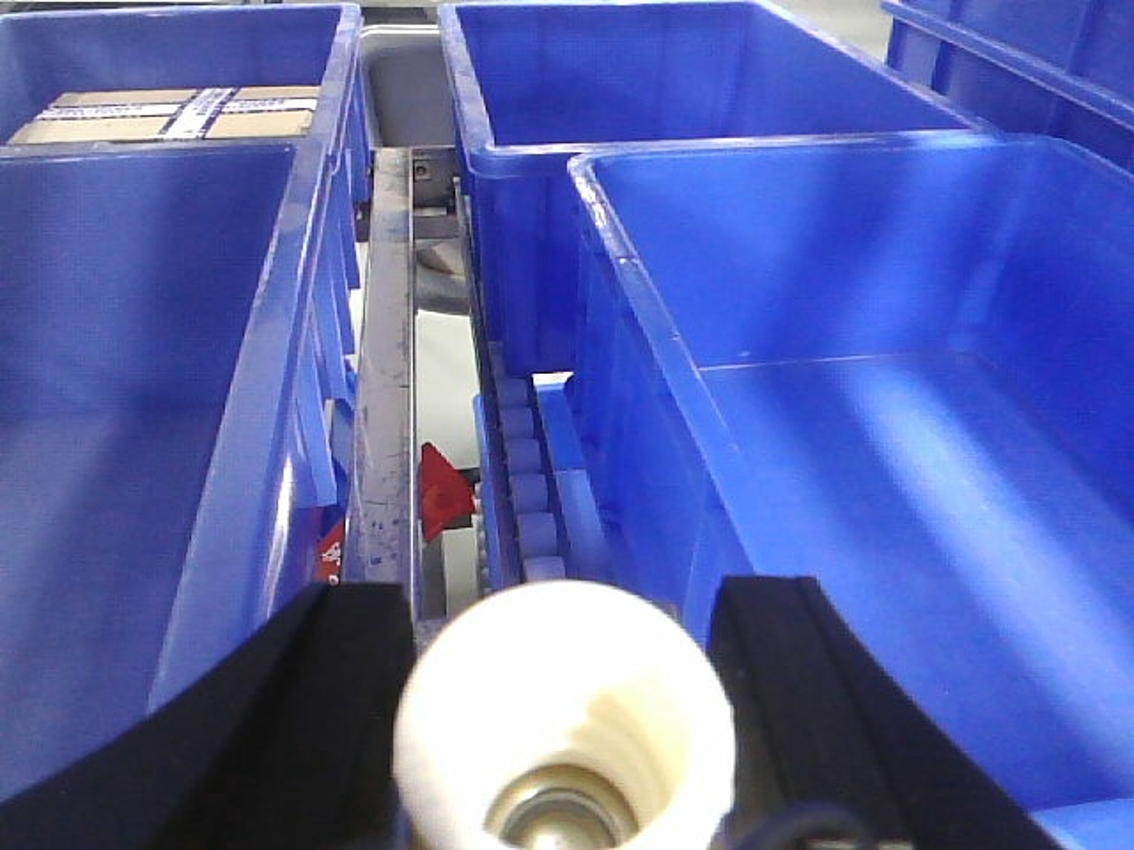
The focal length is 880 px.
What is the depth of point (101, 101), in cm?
83.6
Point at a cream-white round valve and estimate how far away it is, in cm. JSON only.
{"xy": [564, 725], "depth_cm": 10.0}
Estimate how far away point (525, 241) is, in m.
0.542
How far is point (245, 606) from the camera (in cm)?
22.3
